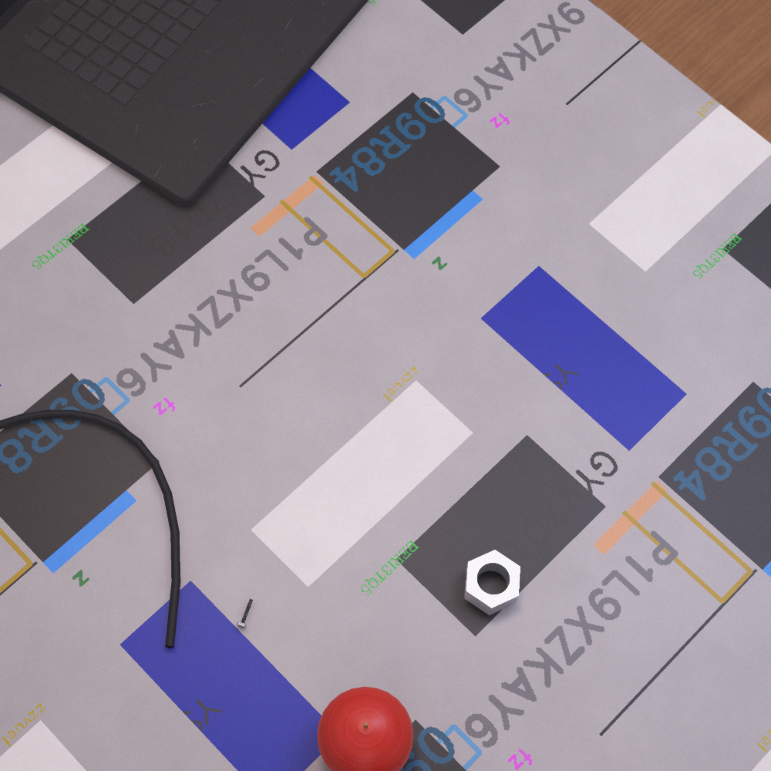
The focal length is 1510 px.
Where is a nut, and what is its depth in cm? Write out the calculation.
Location: (499, 567)
Endpoints: (490, 614), (494, 550)
Span in pixels = sqrt((494 - 490)^2 + (614 - 550)^2) = 64 px
Actual span ≈ 4.8 cm
Distance = focal length * actual span / span in pixels = 1510 * 4.8 / 64 = 113.2 cm
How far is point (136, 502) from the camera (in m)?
1.151
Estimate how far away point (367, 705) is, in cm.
103.3
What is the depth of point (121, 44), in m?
1.305
